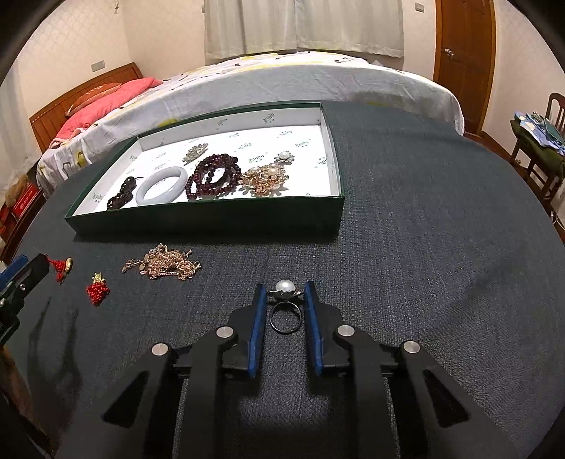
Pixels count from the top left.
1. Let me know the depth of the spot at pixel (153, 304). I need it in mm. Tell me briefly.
In this image, the depth of the spot at pixel (153, 304) is roughly 132mm.
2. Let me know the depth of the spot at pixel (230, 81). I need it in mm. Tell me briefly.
In this image, the depth of the spot at pixel (230, 81) is roughly 436mm.
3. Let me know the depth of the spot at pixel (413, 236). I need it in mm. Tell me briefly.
In this image, the depth of the spot at pixel (413, 236) is roughly 149mm.
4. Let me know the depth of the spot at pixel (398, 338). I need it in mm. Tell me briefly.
In this image, the depth of the spot at pixel (398, 338) is roughly 104mm.
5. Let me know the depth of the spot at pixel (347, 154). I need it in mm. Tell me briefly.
In this image, the depth of the spot at pixel (347, 154) is roughly 229mm.
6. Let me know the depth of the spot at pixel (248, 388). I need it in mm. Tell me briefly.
In this image, the depth of the spot at pixel (248, 388) is roughly 96mm.
